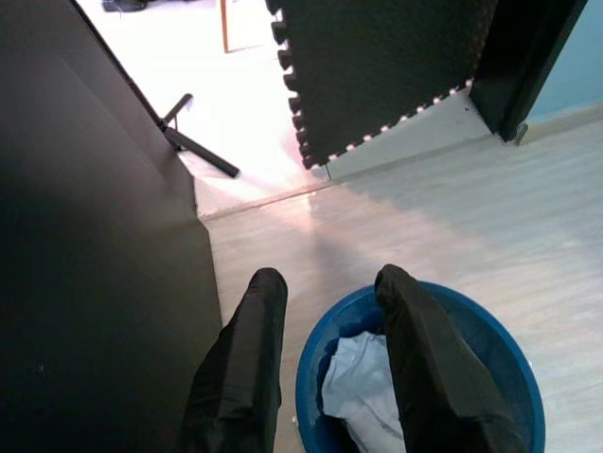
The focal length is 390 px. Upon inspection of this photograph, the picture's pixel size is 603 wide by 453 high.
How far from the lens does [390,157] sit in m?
0.939

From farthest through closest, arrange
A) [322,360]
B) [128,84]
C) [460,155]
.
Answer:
[460,155], [128,84], [322,360]

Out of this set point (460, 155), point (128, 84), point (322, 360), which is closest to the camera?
point (322, 360)

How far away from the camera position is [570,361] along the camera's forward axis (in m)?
0.675

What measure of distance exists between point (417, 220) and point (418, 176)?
11.4cm

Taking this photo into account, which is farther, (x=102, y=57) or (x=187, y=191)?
(x=187, y=191)

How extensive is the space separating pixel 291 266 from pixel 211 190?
0.956ft

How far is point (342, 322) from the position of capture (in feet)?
1.881

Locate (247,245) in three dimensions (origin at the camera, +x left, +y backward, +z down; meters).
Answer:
(0.124, -0.889, 0.045)

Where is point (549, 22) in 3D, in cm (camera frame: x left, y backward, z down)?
(-43.3, -66.6, -35.6)

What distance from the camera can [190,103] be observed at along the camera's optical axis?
110.5cm

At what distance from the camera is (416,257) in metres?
0.822

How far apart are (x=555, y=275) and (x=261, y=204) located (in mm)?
639

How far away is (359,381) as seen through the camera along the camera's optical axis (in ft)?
1.866

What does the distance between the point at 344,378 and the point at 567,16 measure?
68.0 centimetres

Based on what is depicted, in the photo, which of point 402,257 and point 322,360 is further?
point 402,257

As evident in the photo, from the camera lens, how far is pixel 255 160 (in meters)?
0.991

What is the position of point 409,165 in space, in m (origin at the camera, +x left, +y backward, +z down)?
(-0.257, -0.921, -0.146)

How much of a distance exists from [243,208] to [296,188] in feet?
0.448

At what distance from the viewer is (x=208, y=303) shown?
29.95 inches

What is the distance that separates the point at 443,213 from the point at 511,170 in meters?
0.194

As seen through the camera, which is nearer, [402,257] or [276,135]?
[402,257]

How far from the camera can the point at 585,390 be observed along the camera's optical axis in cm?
65.0
